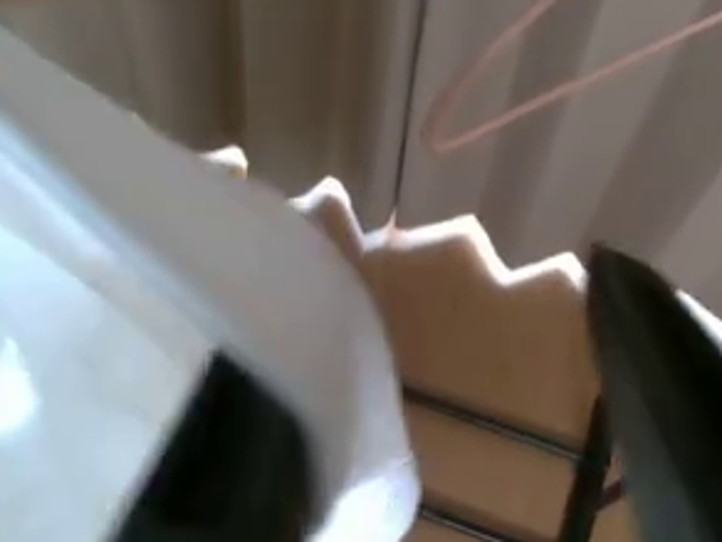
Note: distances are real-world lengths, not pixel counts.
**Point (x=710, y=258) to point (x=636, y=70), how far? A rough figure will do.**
15 inches

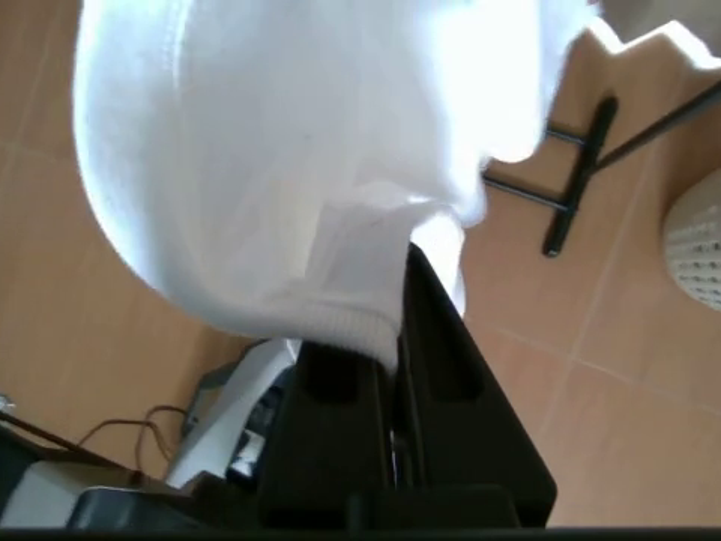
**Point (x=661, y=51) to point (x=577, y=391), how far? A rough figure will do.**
33 inches

